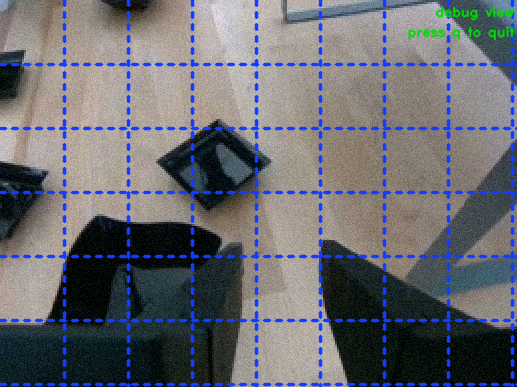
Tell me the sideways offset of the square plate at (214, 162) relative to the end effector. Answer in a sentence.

The lateral shift required before the jaws line up with the square plate at (214, 162) is 0.035 meters to the left.

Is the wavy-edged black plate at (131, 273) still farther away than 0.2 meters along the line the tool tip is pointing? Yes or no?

No.

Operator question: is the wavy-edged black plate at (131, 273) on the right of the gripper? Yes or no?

No.

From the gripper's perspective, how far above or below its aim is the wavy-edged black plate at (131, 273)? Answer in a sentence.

The up/down offset of the wavy-edged black plate at (131, 273) from the tool axis, in the gripper's own frame, is 0.072 meters down.

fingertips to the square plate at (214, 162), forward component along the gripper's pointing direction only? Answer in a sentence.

The gripper's remaining advance to be level with the square plate at (214, 162) is 0.170 meters.

